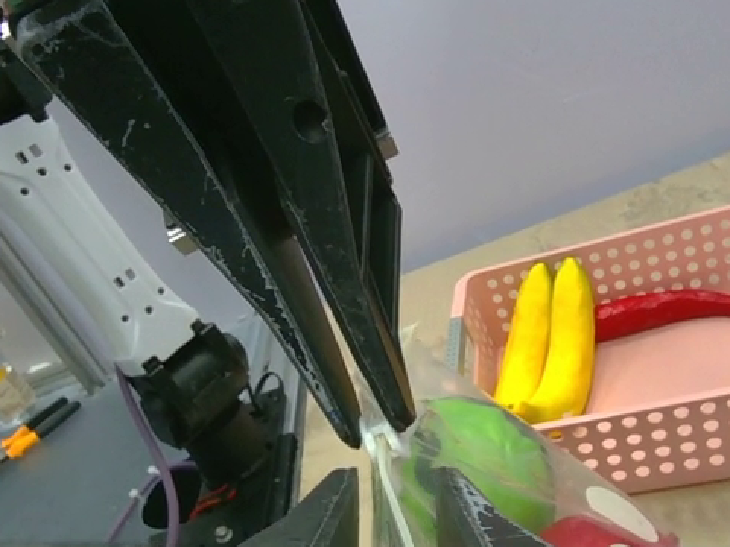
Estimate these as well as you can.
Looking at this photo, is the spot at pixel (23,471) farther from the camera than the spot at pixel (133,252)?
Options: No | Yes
Yes
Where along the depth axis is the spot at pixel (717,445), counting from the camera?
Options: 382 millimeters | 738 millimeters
382 millimeters
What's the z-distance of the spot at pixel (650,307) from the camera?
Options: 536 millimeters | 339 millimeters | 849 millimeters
536 millimeters
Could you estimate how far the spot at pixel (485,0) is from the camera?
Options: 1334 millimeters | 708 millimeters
708 millimeters
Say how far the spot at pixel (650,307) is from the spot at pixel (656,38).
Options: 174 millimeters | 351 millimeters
351 millimeters
